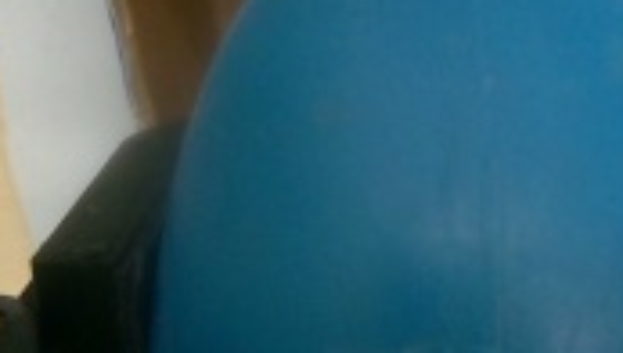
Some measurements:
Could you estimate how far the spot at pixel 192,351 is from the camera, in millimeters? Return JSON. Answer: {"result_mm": 74}
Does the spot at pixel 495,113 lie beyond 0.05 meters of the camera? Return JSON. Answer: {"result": true}
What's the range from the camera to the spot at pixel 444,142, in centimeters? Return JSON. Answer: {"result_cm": 7.0}
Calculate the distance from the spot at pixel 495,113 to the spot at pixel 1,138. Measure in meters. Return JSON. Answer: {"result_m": 0.483}
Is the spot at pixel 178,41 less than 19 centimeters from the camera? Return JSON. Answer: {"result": false}
